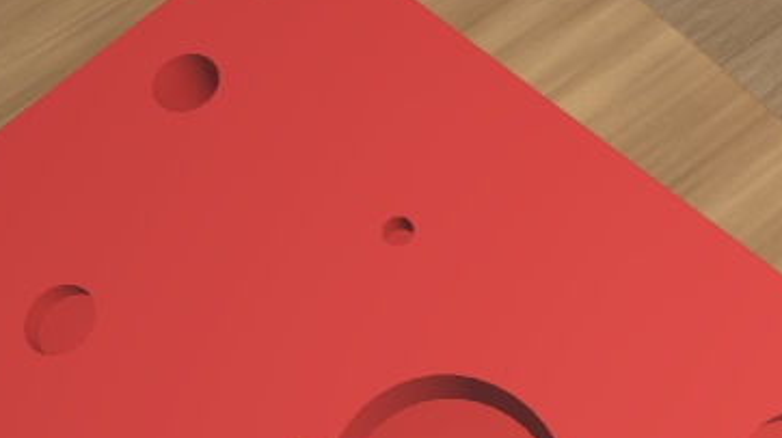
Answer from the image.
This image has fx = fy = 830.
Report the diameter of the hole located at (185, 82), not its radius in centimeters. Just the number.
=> 1.6
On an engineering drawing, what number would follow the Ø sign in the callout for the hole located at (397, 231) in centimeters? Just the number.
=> 0.6
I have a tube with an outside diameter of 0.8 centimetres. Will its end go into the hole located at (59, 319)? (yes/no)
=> Yes
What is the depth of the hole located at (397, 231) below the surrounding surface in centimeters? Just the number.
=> 0.7
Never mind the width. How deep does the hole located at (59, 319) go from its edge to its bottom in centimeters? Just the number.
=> 0.6
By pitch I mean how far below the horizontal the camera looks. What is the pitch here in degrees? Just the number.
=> 65
